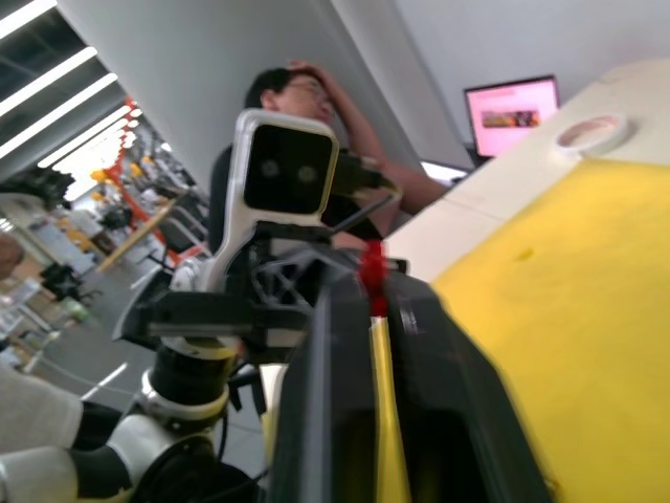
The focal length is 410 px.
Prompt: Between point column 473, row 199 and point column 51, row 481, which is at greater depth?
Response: Point column 473, row 199.

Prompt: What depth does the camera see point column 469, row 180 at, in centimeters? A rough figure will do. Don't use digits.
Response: Seventy-two centimetres.

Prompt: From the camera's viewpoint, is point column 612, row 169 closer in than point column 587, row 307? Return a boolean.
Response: False

